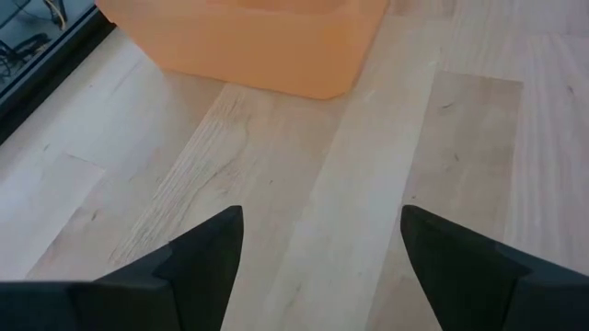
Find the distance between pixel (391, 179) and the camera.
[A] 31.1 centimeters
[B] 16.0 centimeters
[B]
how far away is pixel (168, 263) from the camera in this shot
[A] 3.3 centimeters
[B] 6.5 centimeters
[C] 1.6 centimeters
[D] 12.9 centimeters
[B]
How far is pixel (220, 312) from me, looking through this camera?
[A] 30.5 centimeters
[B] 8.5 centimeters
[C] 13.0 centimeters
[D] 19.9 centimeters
[B]
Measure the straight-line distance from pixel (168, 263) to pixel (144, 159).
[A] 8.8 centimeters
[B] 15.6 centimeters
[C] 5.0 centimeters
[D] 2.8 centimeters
[B]
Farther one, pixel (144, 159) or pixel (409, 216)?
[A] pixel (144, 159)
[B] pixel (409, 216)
[A]
